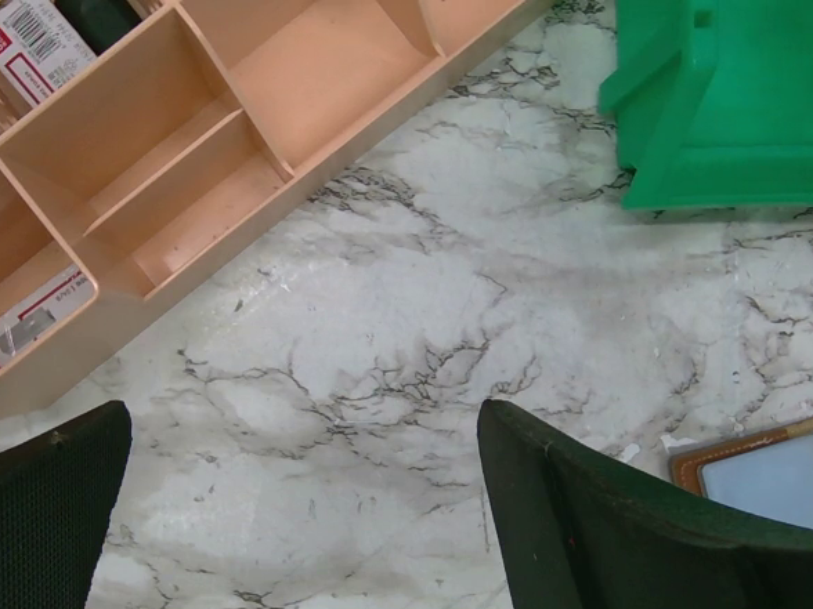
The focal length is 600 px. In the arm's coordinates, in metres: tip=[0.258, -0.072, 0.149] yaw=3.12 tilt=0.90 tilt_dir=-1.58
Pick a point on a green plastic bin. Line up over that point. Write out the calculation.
Green plastic bin: at (757, 95)
Where the gripper would land: (318, 386)
Gap right in the picture ≈ 0.210 m
Gap up in the picture ≈ 0.140 m
Picture right, in the arm's axes = (cos(yaw), sin(yaw)) = (cos(3.12), sin(3.12)) = (-1.000, 0.022)
Picture up, in the arm's axes = (-sin(yaw), cos(yaw)) = (-0.022, -1.000)
Move = gap right * picture right + gap up * picture up = 0.210 * (-1.000, 0.022) + 0.140 * (-0.022, -1.000) = (-0.213, -0.135) m
New position = tip + move = (0.258, -0.072) + (-0.213, -0.135) = (0.045, -0.207) m
Length of the move = sqrt((-0.213)^2 + (-0.135)^2) = 0.252 m
Lined up before moving (within 0.02 m)? 0.252 >= 0.02, so no
